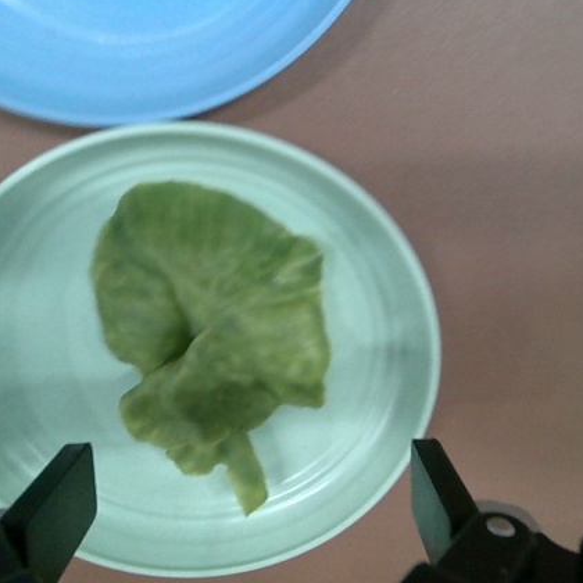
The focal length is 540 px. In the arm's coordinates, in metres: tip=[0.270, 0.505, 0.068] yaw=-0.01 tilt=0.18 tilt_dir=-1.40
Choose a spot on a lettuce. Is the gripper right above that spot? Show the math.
Lettuce: at (211, 335)
Going straight down, the gripper lands at: (257, 377)
Error right in the image ≈ -0.016 m
Error up in the image ≈ 0.019 m
Image right, in the arm's axes = (cos(yaw), sin(yaw)) = (cos(-0.01), sin(-0.01)) = (1.000, -0.010)
Image up, in the arm's axes = (-sin(yaw), cos(yaw)) = (0.010, 1.000)
Move = error right × image right + error up × image up = -0.016 × (1.000, -0.010) + 0.019 × (0.010, 1.000) = (-0.016, 0.019) m
Target = tip + move = (0.270, 0.505) + (-0.016, 0.019) = (0.254, 0.524) m
Length of the move = √((-0.016)² + 0.019²) = 0.025 m
Lined up (within 0.02 m)? 0.025 ≥ 0.02, so no
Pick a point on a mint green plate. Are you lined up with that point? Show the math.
Mint green plate: at (399, 319)
Going straight down, the gripper lands at: (257, 377)
Error right in the image ≈ 0.058 m
Error up in the image ≈ 0.016 m
Image right, in the arm's axes = (cos(yaw), sin(yaw)) = (cos(-0.01), sin(-0.01)) = (1.000, -0.010)
Image up, in the arm's axes = (-sin(yaw), cos(yaw)) = (0.010, 1.000)
Move = error right × image right + error up × image up = 0.058 × (1.000, -0.010) + 0.016 × (0.010, 1.000) = (0.058, 0.015) m
Target = tip + move = (0.270, 0.505) + (0.058, 0.015) = (0.328, 0.520) m
Length of the move = √(0.058² + 0.015²) = 0.060 m
Lined up (within 0.02 m)? 0.060 ≥ 0.02, so no
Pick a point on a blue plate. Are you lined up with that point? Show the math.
Blue plate: at (108, 0)
Going straight down, the gripper lands at: (257, 377)
Error right in the image ≈ -0.050 m
Error up in the image ≈ 0.136 m
Image right, in the arm's axes = (cos(yaw), sin(yaw)) = (cos(-0.01), sin(-0.01)) = (1.000, -0.010)
Image up, in the arm's axes = (-sin(yaw), cos(yaw)) = (0.010, 1.000)
Move = error right × image right + error up × image up = -0.050 × (1.000, -0.010) + 0.136 × (0.010, 1.000) = (-0.049, 0.137) m
Target = tip + move = (0.270, 0.505) + (-0.049, 0.137) = (0.221, 0.642) m
Length of the move = √((-0.049)² + 0.137²) = 0.145 m
Lined up (within 0.02 m)? 0.145 ≥ 0.02, so no
